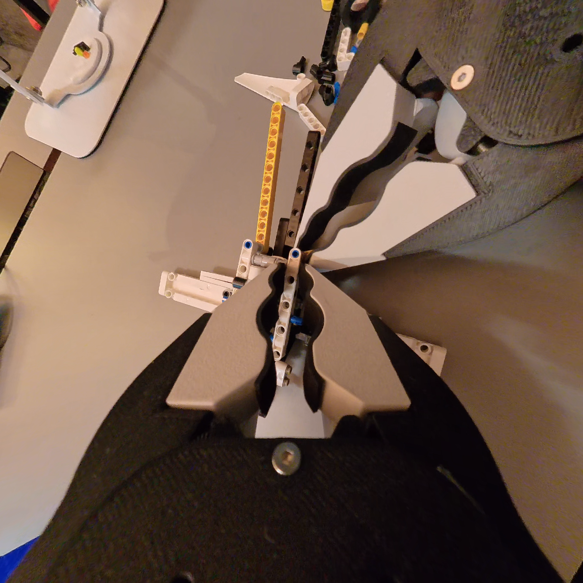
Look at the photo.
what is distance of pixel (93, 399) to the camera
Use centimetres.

24.5 cm.

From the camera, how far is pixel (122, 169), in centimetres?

27.6 cm.

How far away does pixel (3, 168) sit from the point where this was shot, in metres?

0.352 m.

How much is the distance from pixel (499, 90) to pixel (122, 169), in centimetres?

33.4 cm.

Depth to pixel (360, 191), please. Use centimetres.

14.7 cm.

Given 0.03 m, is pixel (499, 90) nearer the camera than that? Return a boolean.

False

